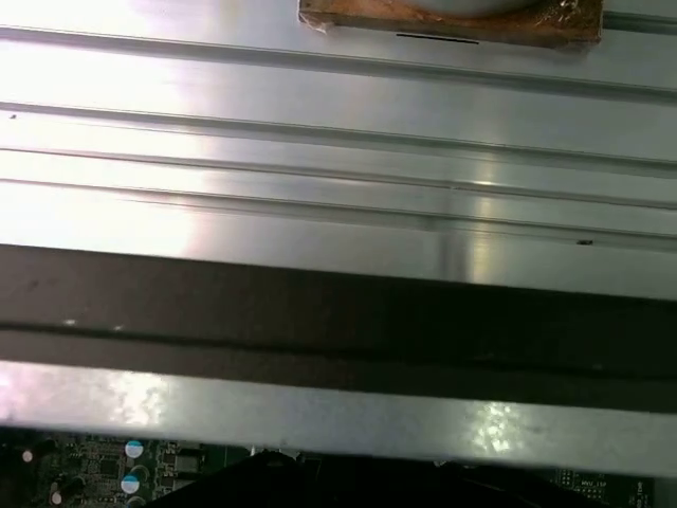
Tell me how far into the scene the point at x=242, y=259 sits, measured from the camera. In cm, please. 22.4 centimetres
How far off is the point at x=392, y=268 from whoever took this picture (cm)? 22.6 centimetres
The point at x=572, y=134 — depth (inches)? 8.7 inches
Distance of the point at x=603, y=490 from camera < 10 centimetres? no
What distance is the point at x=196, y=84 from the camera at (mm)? 219 millimetres
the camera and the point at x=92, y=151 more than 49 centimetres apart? no
